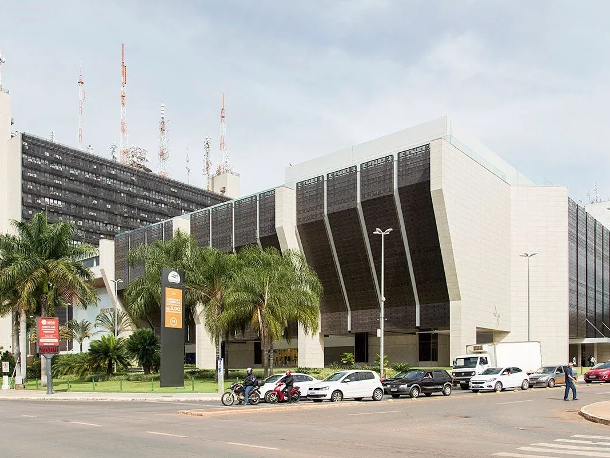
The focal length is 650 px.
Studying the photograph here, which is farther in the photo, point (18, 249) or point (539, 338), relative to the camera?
point (539, 338)

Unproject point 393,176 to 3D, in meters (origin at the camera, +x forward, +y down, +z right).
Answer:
(60.45, -4.86, 8.23)

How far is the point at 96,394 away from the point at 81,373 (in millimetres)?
15985

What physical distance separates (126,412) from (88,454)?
14164 mm

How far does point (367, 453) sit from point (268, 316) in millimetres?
31346

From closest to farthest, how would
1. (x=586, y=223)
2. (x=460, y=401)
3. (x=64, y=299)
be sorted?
(x=460, y=401)
(x=64, y=299)
(x=586, y=223)

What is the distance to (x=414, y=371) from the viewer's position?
35.9 meters

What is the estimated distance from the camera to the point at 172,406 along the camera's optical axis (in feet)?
103

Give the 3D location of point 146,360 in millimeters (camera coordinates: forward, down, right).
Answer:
(55845, 11346, -13683)

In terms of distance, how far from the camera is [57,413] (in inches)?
1117

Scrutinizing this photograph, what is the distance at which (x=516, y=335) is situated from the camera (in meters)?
69.5

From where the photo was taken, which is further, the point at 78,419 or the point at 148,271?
the point at 148,271

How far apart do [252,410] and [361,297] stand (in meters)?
41.9

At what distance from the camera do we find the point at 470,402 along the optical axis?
30698 mm

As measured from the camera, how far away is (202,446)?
1545 centimetres

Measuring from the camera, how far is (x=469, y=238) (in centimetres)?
6180

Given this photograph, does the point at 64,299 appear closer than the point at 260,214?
Yes

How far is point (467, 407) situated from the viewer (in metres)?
27.6

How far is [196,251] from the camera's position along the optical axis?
5479 centimetres

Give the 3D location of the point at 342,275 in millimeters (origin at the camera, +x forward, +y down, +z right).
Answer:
(68039, 4814, 3886)

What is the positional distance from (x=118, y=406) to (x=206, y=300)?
19.7m

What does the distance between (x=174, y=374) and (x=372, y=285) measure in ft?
91.3

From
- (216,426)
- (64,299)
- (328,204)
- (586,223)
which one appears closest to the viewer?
(216,426)
